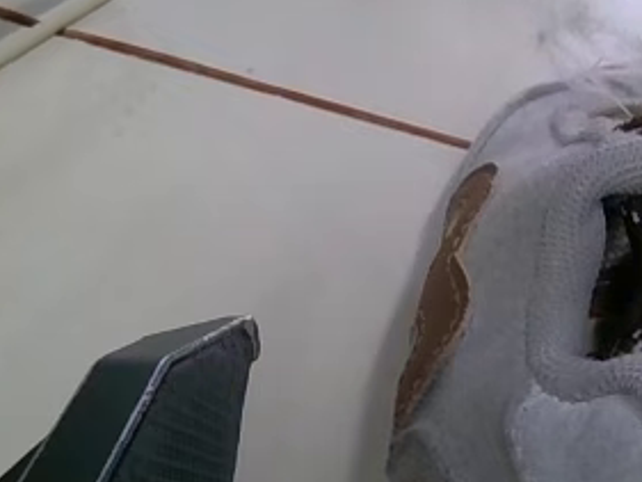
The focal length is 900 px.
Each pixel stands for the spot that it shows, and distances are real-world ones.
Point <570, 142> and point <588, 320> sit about 37 mm from each other.
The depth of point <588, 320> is 93 mm.
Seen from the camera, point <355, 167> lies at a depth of 217 mm.
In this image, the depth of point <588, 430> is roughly 80 mm.
